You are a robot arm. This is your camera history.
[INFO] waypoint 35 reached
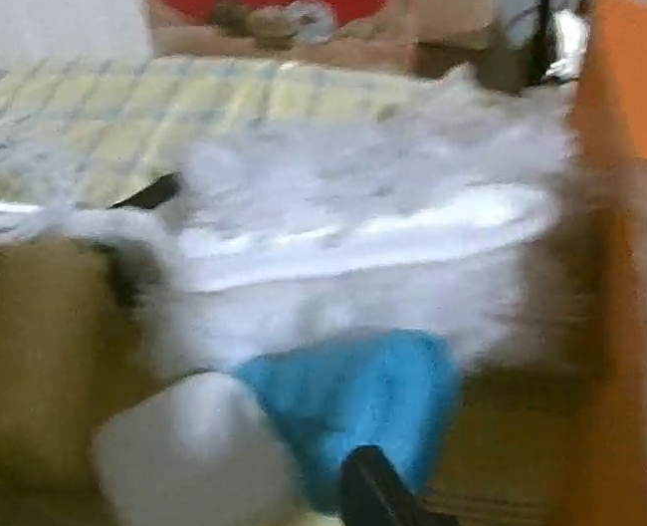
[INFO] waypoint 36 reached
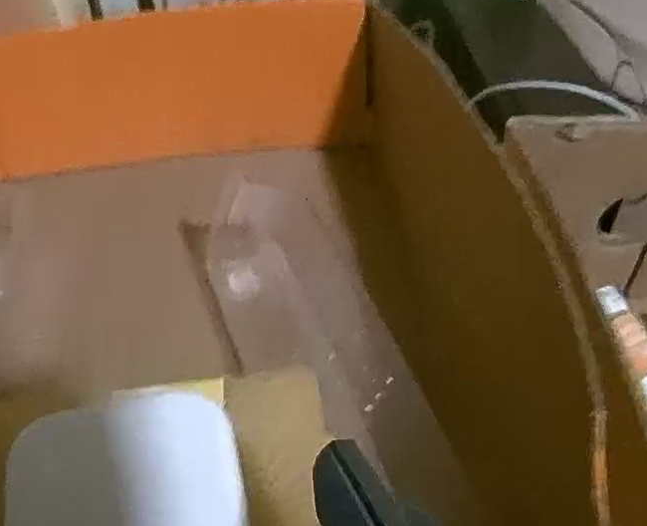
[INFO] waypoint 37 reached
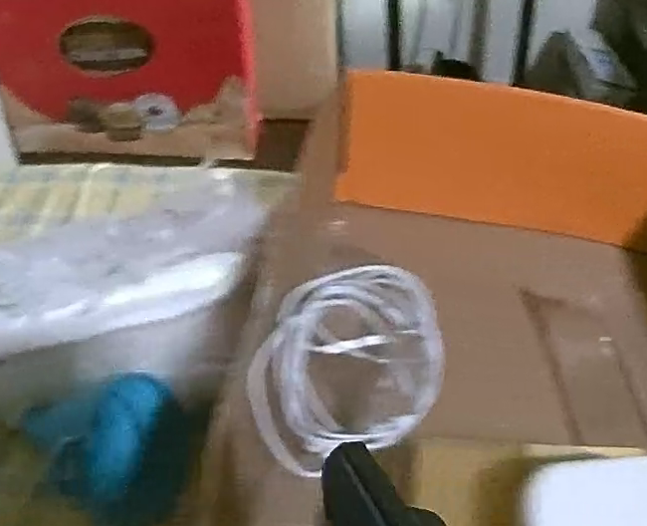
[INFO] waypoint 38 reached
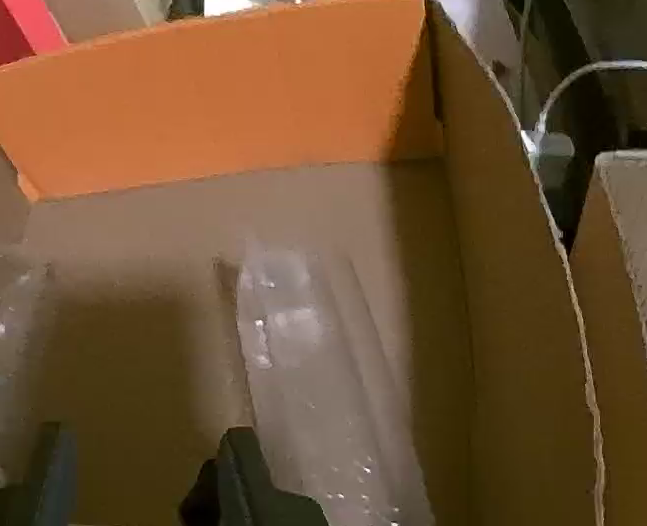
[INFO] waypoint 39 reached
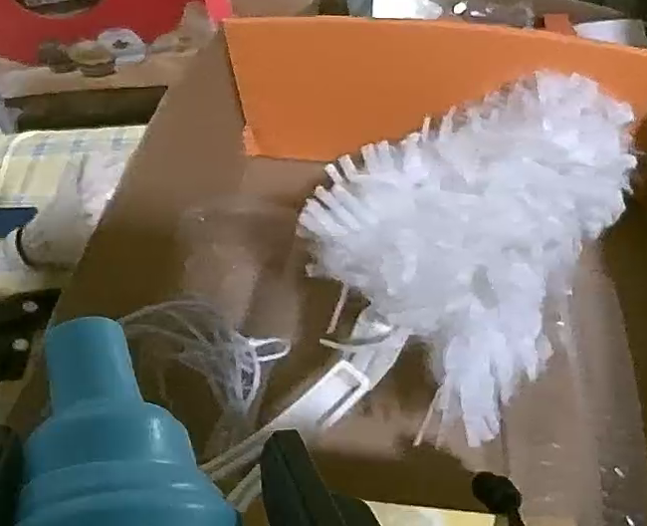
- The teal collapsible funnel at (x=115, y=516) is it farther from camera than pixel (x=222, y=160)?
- No.
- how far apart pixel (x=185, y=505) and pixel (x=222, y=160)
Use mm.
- 236 millimetres.
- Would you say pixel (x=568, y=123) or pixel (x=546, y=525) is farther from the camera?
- Pixel (x=568, y=123).
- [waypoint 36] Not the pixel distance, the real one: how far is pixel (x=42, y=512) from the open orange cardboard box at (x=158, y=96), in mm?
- 247 millimetres.
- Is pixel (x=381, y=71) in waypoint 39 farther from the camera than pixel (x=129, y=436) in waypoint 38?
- Yes.
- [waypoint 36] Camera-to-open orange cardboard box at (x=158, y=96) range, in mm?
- 318 millimetres.
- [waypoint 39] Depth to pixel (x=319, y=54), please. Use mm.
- 287 millimetres.
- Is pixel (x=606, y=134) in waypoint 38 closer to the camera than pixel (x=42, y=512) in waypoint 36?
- No.
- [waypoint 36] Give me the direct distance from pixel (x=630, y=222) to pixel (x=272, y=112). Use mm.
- 227 millimetres.
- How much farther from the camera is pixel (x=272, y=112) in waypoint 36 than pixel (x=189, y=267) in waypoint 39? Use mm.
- 58 millimetres.
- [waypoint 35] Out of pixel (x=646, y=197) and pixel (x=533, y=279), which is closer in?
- Pixel (x=646, y=197).
